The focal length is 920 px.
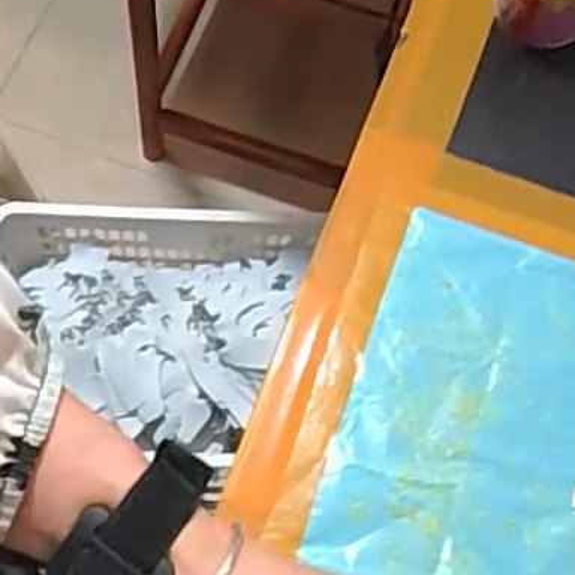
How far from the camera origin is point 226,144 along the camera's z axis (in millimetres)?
1298

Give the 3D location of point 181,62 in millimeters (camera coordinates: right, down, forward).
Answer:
(-147, -312, 1294)

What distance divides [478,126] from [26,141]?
3.129ft

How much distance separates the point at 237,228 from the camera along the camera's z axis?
110.9 cm

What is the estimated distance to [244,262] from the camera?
3.818 ft

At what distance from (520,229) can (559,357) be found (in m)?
0.082

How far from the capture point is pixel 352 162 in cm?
56.5

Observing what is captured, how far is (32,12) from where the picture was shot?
1.524 metres

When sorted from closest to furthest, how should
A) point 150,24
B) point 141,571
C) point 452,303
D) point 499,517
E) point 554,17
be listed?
point 141,571
point 499,517
point 452,303
point 554,17
point 150,24

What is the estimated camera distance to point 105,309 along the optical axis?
110.6cm

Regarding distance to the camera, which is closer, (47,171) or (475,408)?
(475,408)

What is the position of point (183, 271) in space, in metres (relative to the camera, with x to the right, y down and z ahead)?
(-0.133, -0.020, 1.172)

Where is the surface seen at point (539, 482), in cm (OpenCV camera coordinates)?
(13.5, 10.5, 49.6)

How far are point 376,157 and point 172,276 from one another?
0.619 m

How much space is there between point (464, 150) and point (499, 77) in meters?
0.056

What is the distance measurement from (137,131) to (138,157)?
40 millimetres

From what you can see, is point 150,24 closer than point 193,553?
No

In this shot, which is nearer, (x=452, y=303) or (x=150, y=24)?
(x=452, y=303)

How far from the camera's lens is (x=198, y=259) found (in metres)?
1.180

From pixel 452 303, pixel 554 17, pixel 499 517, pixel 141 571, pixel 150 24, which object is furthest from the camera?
pixel 150 24

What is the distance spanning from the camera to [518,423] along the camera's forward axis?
0.510 meters

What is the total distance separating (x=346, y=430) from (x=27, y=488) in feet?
0.800

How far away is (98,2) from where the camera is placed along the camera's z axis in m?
1.441
